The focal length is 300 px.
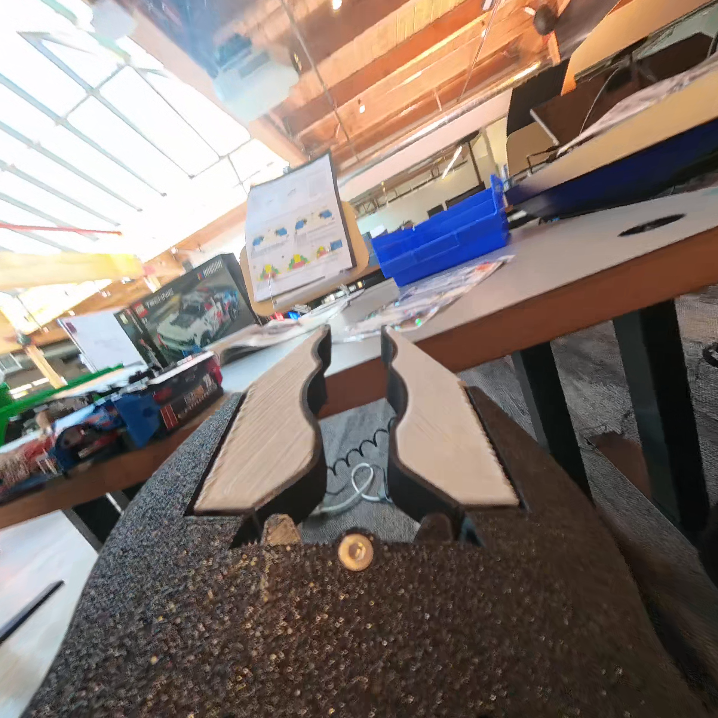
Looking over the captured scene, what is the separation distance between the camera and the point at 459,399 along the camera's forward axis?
91mm

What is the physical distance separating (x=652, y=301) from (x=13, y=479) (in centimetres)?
51.2

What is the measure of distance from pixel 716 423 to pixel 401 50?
6.124 meters

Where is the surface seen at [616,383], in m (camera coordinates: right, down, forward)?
(0.928, 0.088, 1.086)

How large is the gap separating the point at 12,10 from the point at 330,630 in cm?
720.1

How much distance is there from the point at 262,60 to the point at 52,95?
191.94 inches

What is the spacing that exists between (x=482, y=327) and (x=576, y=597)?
0.162 metres

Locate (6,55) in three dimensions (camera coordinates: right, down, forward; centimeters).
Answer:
(-495.0, -426.2, 423.5)

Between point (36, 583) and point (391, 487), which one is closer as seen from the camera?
point (391, 487)

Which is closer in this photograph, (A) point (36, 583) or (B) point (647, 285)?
(B) point (647, 285)

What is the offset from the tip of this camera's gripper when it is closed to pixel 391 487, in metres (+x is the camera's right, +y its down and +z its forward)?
(0.009, 0.047, -0.076)

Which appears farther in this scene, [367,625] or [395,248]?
[395,248]

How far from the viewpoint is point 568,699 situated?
3.8 centimetres

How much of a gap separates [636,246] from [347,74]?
6.255 metres

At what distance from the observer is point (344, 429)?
5.443 feet

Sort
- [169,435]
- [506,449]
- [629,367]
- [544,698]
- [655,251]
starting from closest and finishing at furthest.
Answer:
[544,698]
[506,449]
[655,251]
[169,435]
[629,367]

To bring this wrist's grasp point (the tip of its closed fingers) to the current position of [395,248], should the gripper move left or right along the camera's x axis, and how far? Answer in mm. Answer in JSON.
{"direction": "right", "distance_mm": 75}

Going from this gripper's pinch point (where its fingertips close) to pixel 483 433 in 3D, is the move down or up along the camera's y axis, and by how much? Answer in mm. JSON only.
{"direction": "down", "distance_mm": 34}

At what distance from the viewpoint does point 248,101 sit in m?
2.885

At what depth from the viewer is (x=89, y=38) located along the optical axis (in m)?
4.267

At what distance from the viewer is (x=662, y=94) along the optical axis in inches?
14.85

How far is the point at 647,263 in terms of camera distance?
169mm

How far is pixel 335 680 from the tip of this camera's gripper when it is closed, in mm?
127

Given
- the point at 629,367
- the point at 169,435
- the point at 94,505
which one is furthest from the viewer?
the point at 629,367

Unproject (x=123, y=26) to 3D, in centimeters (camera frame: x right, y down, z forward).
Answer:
(-159.0, -224.7, 203.5)

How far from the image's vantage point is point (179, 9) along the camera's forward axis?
2.646m

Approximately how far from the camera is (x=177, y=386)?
0.273 metres
